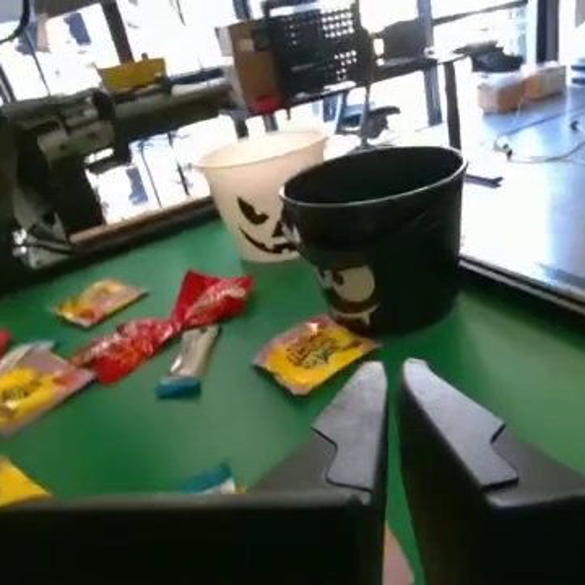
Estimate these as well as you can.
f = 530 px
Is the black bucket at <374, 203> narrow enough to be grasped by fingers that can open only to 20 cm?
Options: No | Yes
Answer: Yes
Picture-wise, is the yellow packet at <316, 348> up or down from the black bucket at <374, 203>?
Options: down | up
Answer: down
